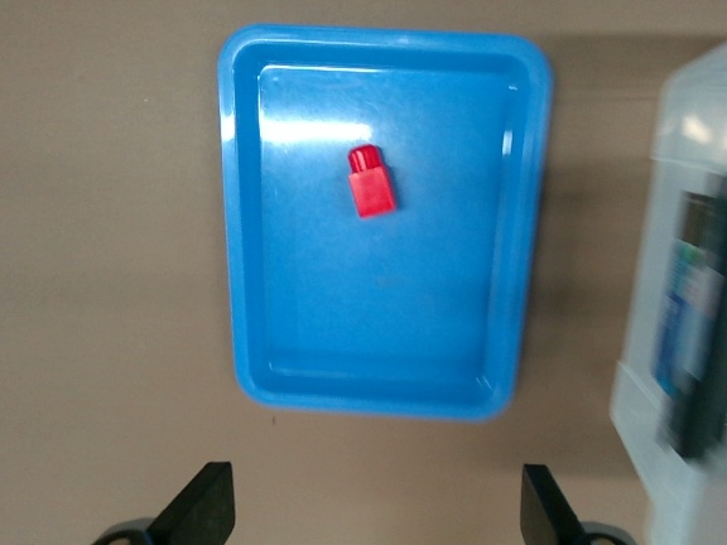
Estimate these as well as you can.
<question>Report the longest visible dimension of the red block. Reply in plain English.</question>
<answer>Around 57 mm long.</answer>
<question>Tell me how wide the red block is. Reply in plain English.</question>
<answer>Somewhere near 34 mm.</answer>
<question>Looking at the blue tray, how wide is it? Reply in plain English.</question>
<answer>Somewhere near 269 mm.</answer>
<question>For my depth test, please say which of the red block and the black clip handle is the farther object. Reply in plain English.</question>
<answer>I think the red block.</answer>
